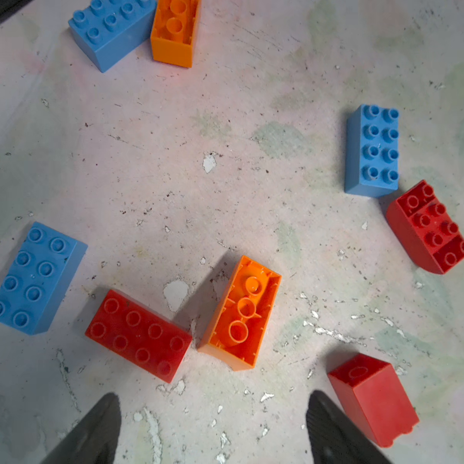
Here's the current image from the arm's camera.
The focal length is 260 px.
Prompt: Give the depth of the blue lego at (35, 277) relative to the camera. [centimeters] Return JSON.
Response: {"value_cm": 16.9}

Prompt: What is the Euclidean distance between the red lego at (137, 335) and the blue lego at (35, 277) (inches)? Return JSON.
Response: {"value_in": 3.0}

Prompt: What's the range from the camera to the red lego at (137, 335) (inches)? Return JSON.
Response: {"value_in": 6.6}

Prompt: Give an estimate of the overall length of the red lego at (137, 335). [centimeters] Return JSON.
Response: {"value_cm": 6.3}

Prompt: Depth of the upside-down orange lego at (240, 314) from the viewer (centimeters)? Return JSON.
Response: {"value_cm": 16.8}

